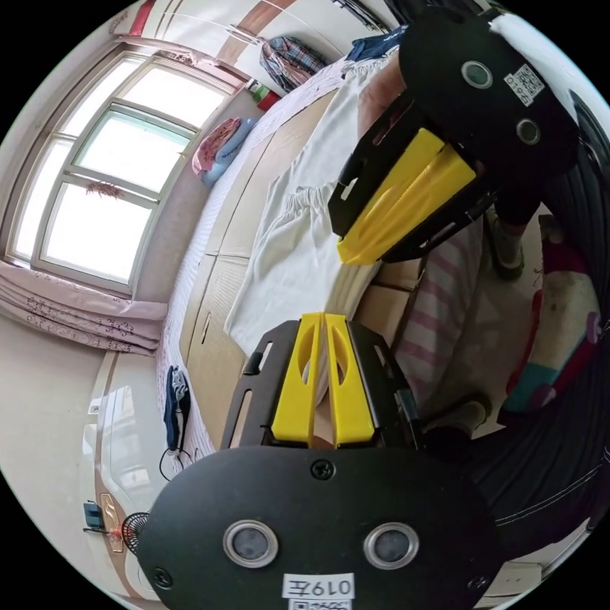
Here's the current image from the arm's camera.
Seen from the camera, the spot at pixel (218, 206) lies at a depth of 1393 millimetres.
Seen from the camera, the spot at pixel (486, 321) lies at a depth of 634 millimetres.
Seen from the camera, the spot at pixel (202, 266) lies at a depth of 1096 millimetres.
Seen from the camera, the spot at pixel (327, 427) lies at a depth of 246 millimetres.
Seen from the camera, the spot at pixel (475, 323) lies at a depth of 669 millimetres.
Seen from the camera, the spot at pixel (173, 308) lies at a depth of 1782 millimetres.
